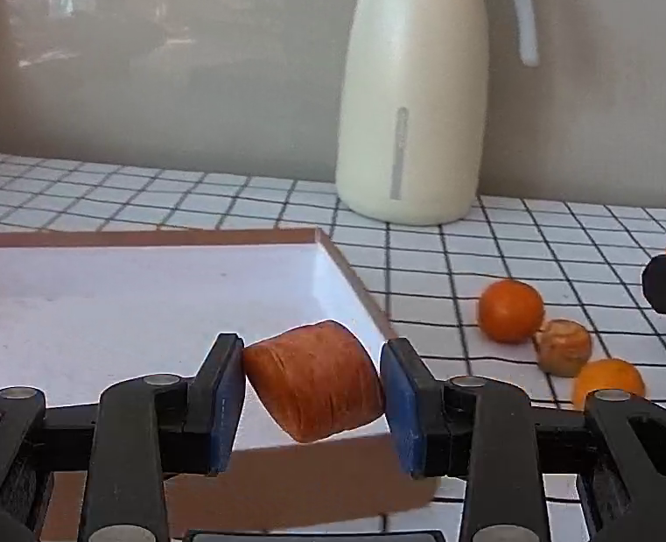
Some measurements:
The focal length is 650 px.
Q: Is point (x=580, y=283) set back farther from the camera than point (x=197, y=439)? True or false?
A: True.
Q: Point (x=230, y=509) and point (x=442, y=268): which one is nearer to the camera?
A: Point (x=230, y=509).
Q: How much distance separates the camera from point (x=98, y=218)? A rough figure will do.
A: 54 centimeters.
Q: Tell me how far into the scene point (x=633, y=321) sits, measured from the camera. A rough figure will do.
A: 43 centimeters.
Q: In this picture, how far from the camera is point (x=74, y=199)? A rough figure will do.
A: 58 centimeters.
